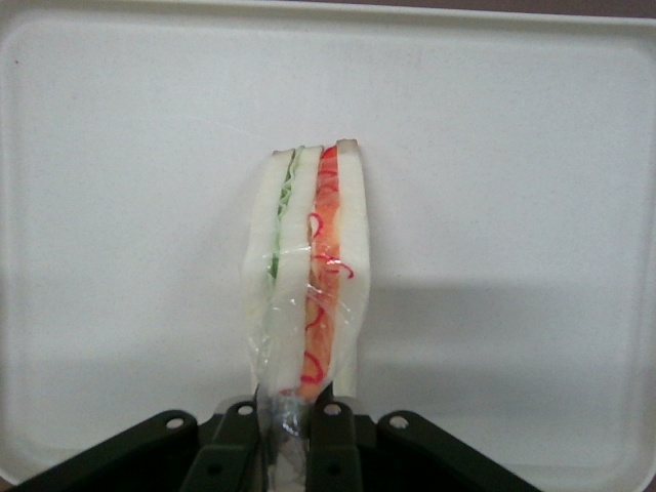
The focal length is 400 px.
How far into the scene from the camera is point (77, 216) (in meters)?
0.218

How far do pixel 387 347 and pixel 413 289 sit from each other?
0.119ft

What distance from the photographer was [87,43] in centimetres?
21.0

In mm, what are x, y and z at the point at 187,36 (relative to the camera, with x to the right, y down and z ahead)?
(-76, -114, 210)

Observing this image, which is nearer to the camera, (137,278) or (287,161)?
(287,161)

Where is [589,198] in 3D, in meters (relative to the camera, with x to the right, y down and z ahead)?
(0.143, -0.029, 0.219)

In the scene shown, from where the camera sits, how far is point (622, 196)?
0.219 meters

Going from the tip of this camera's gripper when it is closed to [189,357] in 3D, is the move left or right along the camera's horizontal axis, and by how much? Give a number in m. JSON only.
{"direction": "left", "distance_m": 0.068}

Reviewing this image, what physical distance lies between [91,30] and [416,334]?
24.0 cm

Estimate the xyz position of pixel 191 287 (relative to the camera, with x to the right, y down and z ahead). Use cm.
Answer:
(-7.8, 2.0, 22.2)

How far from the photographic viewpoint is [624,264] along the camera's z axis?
0.729ft

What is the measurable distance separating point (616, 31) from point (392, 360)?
0.702ft

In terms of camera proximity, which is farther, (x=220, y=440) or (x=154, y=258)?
(x=154, y=258)

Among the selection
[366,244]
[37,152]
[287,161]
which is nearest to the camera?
[366,244]

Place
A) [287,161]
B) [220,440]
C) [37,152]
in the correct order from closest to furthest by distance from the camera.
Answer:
[220,440]
[287,161]
[37,152]

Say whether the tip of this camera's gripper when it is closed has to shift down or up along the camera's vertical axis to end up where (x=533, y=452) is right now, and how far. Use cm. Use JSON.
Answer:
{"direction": "down", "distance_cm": 6.5}

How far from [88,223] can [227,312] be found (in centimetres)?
9.0

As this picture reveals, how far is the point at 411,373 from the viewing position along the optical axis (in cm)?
22.6

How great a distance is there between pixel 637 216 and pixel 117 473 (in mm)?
264

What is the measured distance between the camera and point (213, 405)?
0.228 metres

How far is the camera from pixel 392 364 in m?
0.226

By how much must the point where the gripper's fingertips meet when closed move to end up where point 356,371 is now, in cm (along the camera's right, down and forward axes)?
(2.6, 1.5, 5.9)

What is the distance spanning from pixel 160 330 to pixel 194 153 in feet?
0.331

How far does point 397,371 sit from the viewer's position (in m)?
0.226

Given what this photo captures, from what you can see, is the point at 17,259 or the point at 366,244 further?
the point at 17,259

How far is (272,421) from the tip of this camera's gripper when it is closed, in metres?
0.042

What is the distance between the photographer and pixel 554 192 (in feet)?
0.715
